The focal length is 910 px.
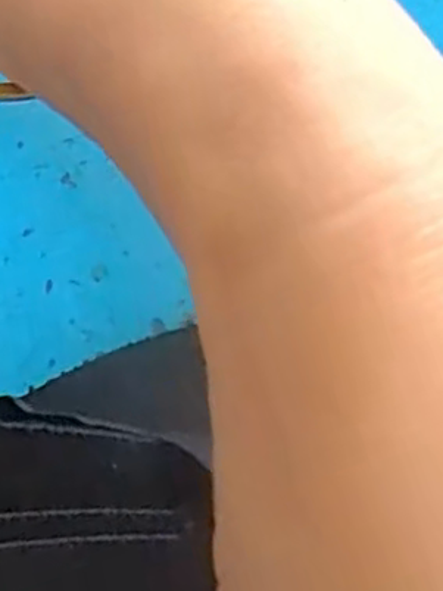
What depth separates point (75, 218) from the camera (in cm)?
27.9

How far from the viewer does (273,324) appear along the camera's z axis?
0.09 meters

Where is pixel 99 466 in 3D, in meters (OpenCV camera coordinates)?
(-0.021, 0.028, 0.159)

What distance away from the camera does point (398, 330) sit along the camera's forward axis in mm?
83

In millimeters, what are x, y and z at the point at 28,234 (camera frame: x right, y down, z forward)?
(-59, -19, 278)

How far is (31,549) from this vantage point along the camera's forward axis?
149 millimetres

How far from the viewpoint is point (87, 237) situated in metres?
0.28

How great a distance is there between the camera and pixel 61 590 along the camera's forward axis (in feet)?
0.48

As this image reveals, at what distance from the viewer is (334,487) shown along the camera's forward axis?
0.275 feet

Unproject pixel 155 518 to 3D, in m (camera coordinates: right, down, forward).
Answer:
(-0.011, 0.035, 0.154)

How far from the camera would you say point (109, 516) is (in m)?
0.15

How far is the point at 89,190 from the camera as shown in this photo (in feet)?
0.92

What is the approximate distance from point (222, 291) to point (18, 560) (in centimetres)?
8.0

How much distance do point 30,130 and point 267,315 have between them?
217mm
